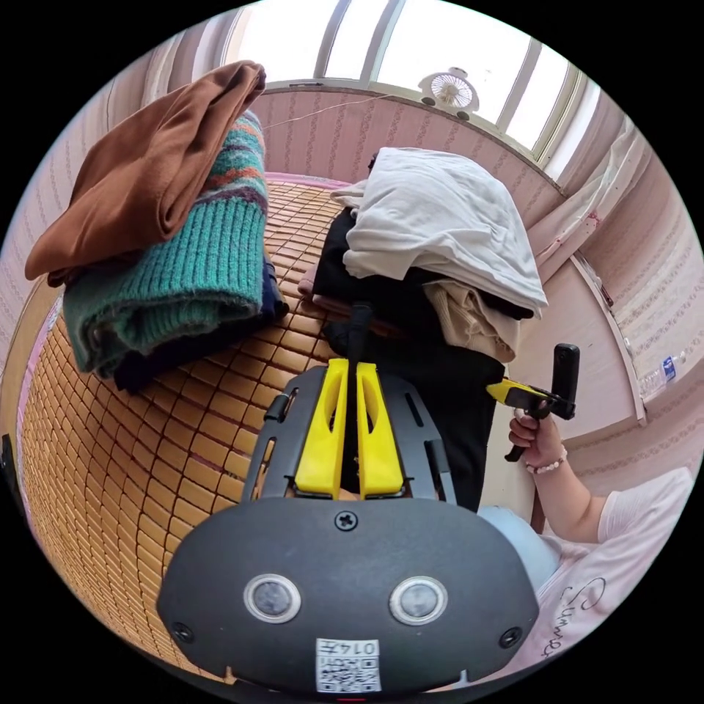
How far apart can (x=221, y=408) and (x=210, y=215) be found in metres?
0.203

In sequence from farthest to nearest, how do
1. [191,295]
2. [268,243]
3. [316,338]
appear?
[268,243]
[316,338]
[191,295]

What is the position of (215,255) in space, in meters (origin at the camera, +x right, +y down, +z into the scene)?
(-0.109, -0.083, 0.131)

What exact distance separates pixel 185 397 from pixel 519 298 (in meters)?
0.435

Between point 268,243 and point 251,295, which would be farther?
point 268,243

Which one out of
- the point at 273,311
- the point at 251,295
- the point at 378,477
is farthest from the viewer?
the point at 273,311

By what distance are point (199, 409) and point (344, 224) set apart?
30.5 centimetres

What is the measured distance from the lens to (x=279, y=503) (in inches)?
1.91

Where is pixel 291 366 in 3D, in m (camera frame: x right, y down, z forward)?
(-0.077, 0.008, 0.251)

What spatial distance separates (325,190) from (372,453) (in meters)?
0.713

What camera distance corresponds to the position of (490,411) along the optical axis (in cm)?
25.7

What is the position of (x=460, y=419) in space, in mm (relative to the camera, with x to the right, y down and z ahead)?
(139, 77, 240)

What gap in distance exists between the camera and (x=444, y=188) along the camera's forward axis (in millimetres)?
210

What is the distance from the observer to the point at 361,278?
231mm

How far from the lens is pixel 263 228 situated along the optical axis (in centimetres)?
17.7

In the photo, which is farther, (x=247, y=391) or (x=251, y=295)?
(x=247, y=391)

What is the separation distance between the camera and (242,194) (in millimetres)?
144

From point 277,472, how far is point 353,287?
21.3 centimetres

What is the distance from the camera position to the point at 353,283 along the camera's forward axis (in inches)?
9.17

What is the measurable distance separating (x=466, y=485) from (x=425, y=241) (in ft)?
0.913

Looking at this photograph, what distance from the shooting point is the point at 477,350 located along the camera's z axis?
247 millimetres

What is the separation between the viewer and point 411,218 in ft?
0.621

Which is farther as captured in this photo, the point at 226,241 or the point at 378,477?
the point at 226,241
